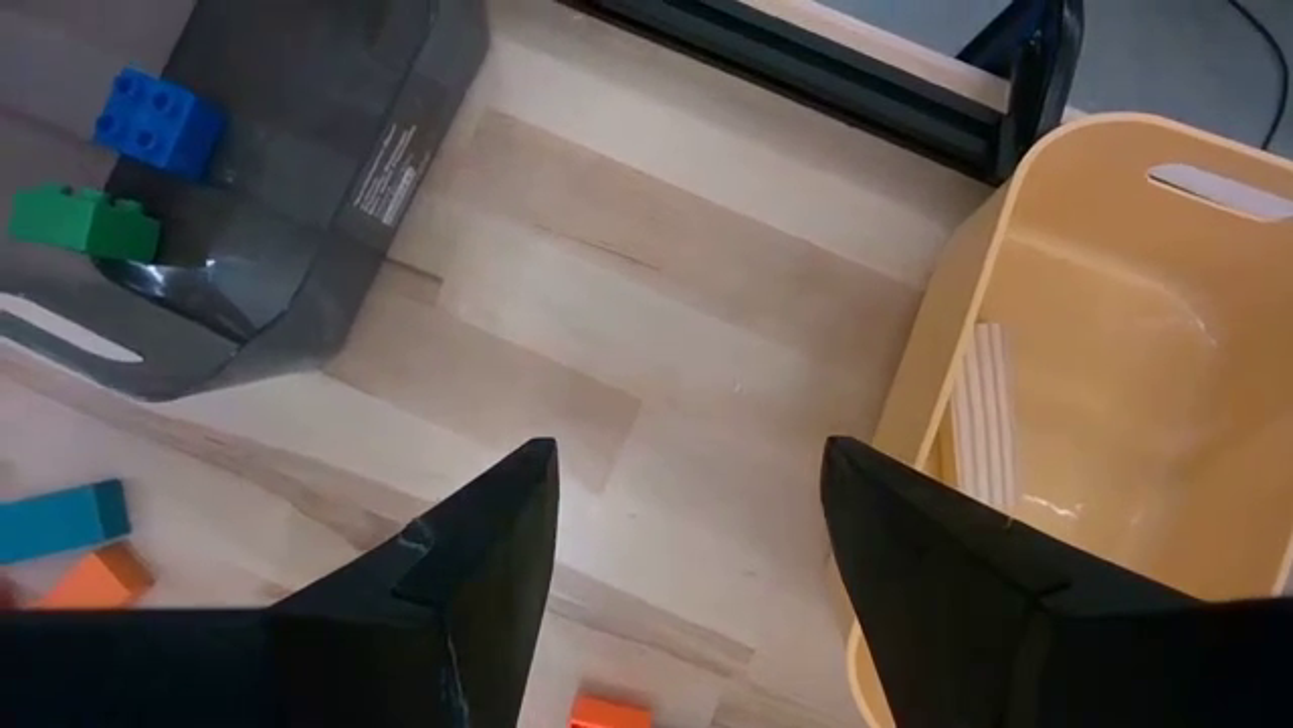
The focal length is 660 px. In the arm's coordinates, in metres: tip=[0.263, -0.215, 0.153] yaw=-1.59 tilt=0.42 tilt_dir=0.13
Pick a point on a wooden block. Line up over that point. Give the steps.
Wooden block: pixel (106, 583)
Going straight down, the gripper lands at: (697, 429)
Offset right in the image ≈ -0.237 m
Offset up in the image ≈ -0.064 m
Image right, in the arm's axes = (cos(yaw), sin(yaw)) = (cos(-1.59), sin(-1.59)) = (-0.019, -1.000)
Image up, in the arm's axes = (-sin(yaw), cos(yaw)) = (1.000, -0.019)
Move = offset right · image right + offset up · image up = -0.237 · (-0.019, -1.000) + (-0.064) · (1.000, -0.019) = (-0.059, 0.238) m
New position = tip + move = (0.263, -0.215) + (-0.059, 0.238) = (0.204, 0.023) m
Length of the move = √((-0.059)² + 0.238²) = 0.245 m
Lined up before the move (within 0.02 m)? 0.245 ≥ 0.02, so no
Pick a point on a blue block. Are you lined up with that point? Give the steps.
Blue block: pixel (69, 518)
Going straight down, the gripper lands at: (697, 429)
Offset right in the image ≈ -0.253 m
Offset up in the image ≈ -0.038 m
Image right, in the arm's axes = (cos(yaw), sin(yaw)) = (cos(-1.59), sin(-1.59)) = (-0.019, -1.000)
Image up, in the arm's axes = (-sin(yaw), cos(yaw)) = (1.000, -0.019)
Move = offset right · image right + offset up · image up = -0.253 · (-0.019, -1.000) + (-0.038) · (1.000, -0.019) = (-0.033, 0.254) m
New position = tip + move = (0.263, -0.215) + (-0.033, 0.254) = (0.230, 0.039) m
Length of the move = √((-0.033)² + 0.254²) = 0.256 m
Lined up (within 0.02 m)? 0.256 ≥ 0.02, so no
